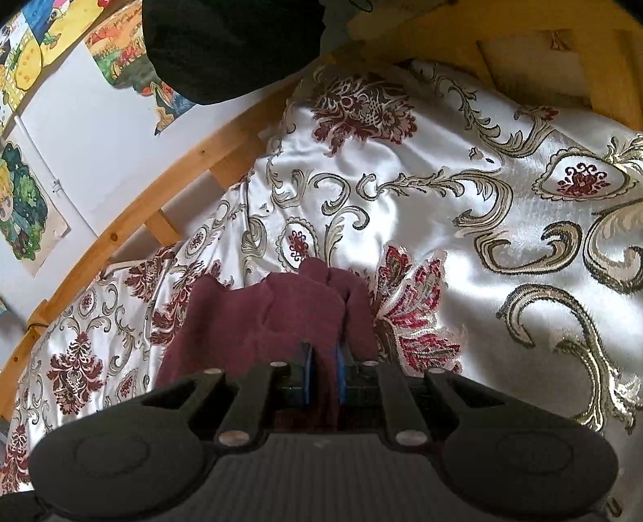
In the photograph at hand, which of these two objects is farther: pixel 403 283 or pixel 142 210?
pixel 142 210

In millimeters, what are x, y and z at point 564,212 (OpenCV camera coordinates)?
(124, -27, 117)

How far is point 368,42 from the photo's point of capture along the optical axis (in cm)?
43.7

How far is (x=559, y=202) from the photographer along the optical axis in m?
0.127

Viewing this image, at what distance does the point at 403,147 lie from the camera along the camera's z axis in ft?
0.941

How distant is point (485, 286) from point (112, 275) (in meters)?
0.712

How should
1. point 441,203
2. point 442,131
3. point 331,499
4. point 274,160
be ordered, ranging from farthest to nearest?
point 274,160
point 442,131
point 441,203
point 331,499

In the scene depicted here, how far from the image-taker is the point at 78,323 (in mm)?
502

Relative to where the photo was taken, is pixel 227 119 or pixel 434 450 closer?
pixel 434 450

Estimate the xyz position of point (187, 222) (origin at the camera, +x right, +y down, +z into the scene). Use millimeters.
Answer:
(-291, -87, 613)

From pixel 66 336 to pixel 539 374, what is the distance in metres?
0.758

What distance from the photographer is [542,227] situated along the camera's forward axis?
0.420 ft

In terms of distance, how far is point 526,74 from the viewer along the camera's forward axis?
0.203 meters

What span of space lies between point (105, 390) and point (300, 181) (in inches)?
18.21

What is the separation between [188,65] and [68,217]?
22.65 inches

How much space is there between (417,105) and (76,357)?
2.383 ft

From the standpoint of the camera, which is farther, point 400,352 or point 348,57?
point 348,57

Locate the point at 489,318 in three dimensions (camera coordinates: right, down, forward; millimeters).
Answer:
(74, 24, 118)

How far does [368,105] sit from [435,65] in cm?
10.5

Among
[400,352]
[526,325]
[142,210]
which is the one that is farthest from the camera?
[142,210]

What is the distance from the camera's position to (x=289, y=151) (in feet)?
1.329

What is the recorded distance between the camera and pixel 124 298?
1.778ft

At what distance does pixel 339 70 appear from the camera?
1.265ft
